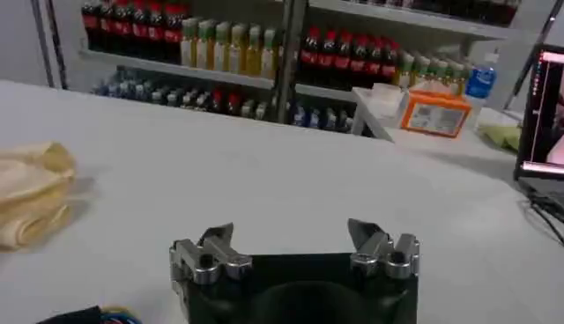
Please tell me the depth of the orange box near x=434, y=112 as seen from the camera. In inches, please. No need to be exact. Approximately 28 in.
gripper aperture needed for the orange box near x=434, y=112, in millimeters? Maybe 104 mm.
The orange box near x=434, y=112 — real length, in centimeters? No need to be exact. Around 16 cm long.
